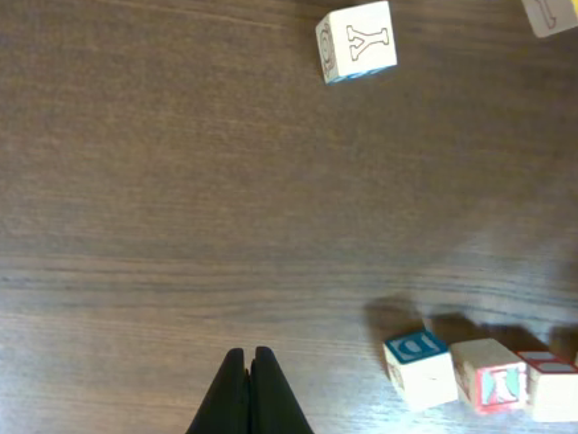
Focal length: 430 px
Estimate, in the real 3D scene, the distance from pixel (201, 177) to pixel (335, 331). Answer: 12 cm or so.
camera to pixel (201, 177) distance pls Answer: Pixel (201, 177) sits about 24 cm away.
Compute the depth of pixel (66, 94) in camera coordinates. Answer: It's roughly 22 cm from the lens.
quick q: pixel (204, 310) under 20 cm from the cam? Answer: no
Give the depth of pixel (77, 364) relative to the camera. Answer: Roughly 25 cm.
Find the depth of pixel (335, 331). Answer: The camera is 27 cm from pixel (335, 331).
